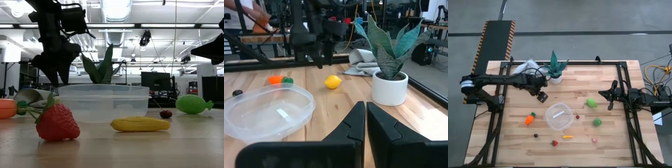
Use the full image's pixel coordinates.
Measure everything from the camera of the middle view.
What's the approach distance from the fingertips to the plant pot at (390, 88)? 11.0 inches
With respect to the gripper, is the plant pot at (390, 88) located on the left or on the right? right
